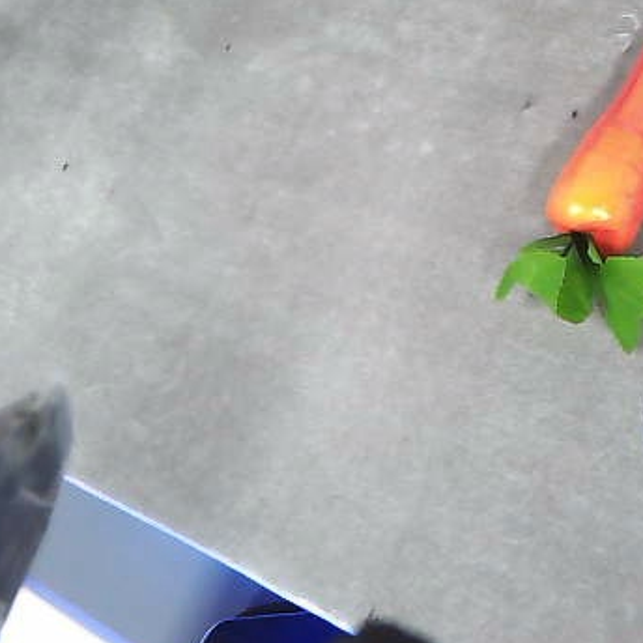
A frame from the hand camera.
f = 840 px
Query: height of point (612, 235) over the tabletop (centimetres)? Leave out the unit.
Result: 2.6
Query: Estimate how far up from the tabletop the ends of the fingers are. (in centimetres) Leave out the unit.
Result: 23.2
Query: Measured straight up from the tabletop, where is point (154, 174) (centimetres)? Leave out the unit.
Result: 0.0
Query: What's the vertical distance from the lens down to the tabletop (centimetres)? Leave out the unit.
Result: 35.7
